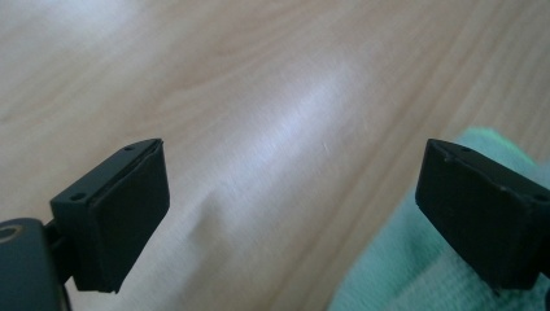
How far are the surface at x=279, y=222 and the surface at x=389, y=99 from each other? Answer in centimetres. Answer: 9.0 cm
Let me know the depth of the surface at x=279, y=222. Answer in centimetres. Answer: 13.1 cm
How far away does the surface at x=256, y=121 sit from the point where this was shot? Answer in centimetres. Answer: 14.7 cm
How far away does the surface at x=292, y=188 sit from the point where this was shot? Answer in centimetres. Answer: 13.6 cm
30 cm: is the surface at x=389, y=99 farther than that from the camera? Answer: no
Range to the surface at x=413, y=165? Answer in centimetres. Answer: 14.2 cm
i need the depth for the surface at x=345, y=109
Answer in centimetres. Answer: 15.1 cm
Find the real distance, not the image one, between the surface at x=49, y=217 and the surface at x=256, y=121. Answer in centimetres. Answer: 10.7 cm
